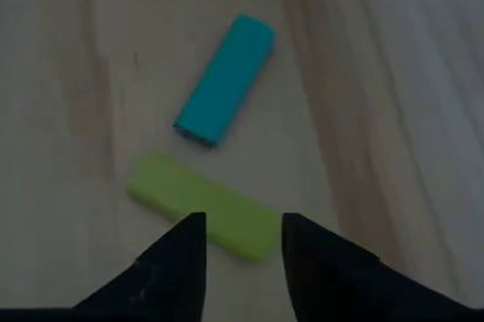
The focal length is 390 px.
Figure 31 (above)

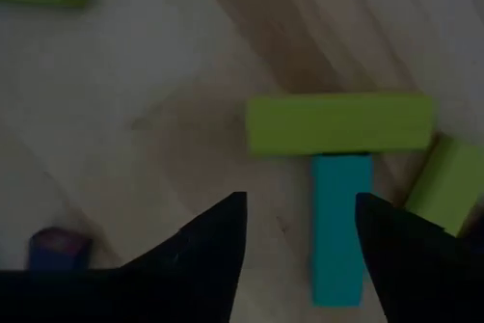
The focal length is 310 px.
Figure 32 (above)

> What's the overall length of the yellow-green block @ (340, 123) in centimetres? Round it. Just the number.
8
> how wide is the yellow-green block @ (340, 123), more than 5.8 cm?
No
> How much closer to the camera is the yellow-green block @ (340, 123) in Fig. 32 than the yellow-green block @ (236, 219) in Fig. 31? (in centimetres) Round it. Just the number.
6
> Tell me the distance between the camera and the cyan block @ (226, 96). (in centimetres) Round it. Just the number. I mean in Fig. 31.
20
